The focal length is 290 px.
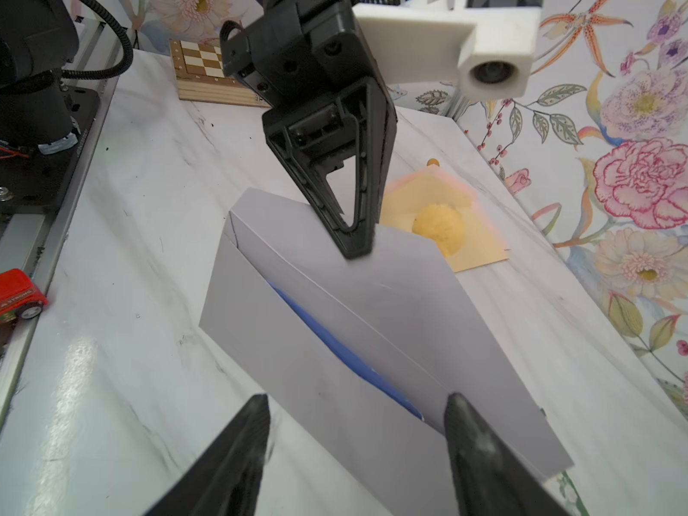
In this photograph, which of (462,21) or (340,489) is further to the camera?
(340,489)

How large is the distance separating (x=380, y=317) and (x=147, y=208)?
0.301m

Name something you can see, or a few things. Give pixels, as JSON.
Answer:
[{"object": "envelope", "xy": [292, 357]}]

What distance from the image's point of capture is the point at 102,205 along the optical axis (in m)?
0.308

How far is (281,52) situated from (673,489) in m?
0.554

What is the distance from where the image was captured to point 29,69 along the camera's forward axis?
0.244 meters

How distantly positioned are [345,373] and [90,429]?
189mm

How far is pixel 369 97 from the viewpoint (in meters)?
0.134

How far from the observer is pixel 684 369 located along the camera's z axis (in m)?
0.416

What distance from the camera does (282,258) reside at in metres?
0.166

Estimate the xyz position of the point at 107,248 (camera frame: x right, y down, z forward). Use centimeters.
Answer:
(-22.5, -0.9, 28.5)

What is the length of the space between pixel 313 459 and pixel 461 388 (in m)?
0.161

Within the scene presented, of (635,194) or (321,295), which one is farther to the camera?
(635,194)

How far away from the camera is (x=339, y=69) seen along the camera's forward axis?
5.03 inches

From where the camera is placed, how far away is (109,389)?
0.225 meters

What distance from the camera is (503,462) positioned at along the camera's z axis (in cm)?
6.5

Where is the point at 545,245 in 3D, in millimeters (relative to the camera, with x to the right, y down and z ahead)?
(382, -22, 531)

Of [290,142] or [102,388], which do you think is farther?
[102,388]
